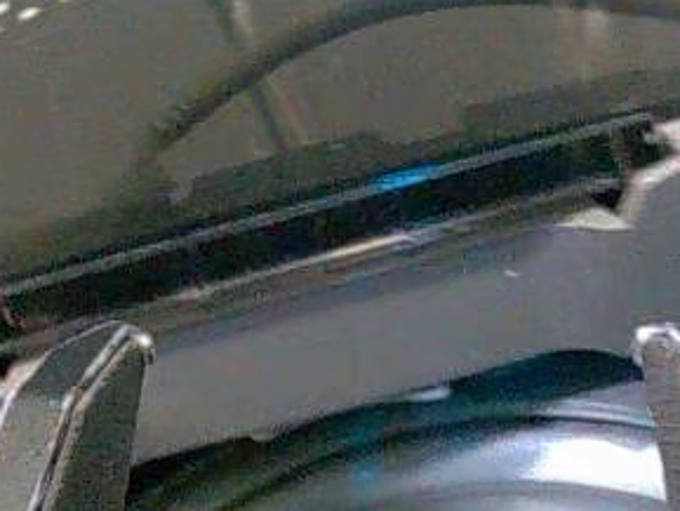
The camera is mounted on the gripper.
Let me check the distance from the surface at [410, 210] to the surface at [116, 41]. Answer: 0.162m.
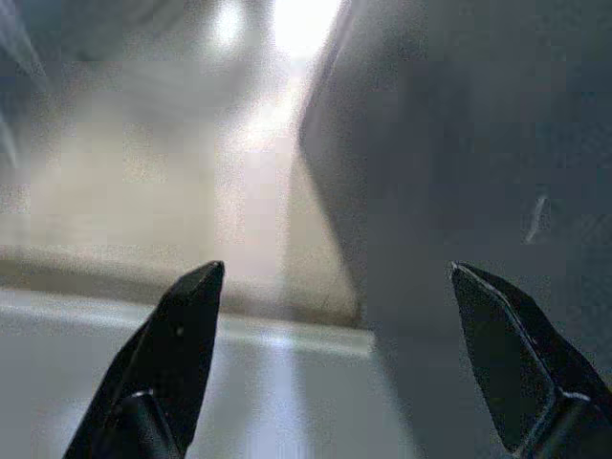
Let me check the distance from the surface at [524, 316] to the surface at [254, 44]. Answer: 0.579m.
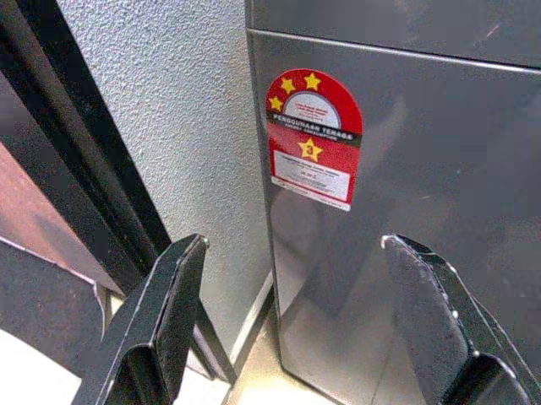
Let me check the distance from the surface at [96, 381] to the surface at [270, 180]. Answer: 0.292m.
